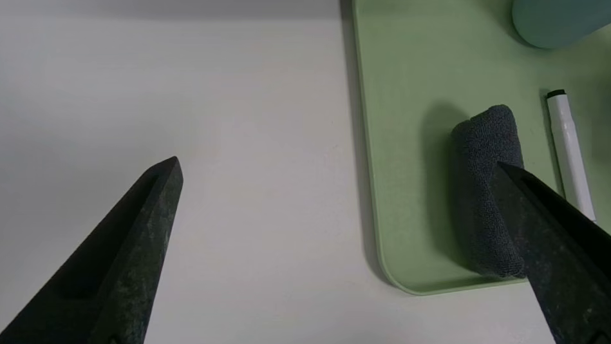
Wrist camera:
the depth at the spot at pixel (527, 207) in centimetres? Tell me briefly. I'd estimate 10.1 centimetres.
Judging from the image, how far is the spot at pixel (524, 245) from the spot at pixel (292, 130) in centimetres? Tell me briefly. Straight line: 23.0 centimetres.
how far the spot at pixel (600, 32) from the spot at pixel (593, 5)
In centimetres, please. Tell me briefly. About 11.8 centimetres apart.
